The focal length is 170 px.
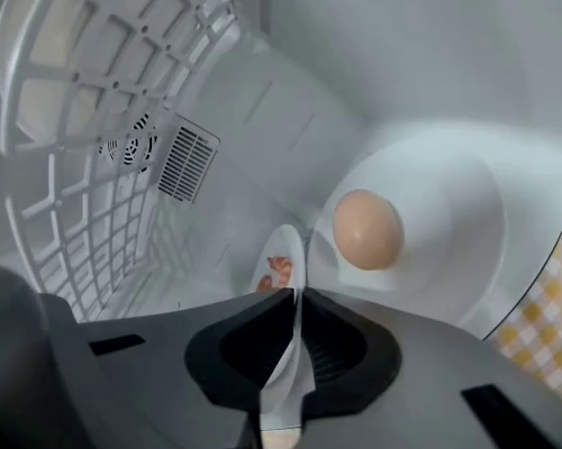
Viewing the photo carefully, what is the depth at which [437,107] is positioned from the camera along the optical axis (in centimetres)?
7.5

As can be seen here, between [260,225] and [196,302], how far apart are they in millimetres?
162

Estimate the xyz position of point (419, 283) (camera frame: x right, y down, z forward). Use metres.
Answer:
(0.071, 0.033, 0.071)

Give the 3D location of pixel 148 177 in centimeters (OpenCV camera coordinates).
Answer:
(-16.2, -5.3, 17.7)

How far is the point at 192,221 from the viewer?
225mm

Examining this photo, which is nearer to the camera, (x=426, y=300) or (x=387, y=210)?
(x=426, y=300)

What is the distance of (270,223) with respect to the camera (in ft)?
0.763

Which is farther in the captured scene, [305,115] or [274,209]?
[274,209]

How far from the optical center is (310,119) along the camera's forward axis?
6.68 inches

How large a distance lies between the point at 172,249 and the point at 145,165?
13.1 cm

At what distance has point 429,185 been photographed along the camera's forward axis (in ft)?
0.264

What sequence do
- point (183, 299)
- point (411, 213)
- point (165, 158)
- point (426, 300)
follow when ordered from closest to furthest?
point (426, 300), point (411, 213), point (165, 158), point (183, 299)

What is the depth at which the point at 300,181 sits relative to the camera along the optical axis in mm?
206

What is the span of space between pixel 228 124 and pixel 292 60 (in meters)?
0.100

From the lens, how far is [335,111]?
6.48 inches

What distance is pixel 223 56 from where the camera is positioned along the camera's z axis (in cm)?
13.0

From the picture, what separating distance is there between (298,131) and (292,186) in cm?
6.7

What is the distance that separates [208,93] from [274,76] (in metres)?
0.076

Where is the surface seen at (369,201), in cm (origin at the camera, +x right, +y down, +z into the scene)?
(5.3, -1.3, 9.3)

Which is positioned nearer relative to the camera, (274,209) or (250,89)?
(250,89)

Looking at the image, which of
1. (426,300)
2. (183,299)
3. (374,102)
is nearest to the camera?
(426,300)

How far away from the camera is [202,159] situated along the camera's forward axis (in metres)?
0.188
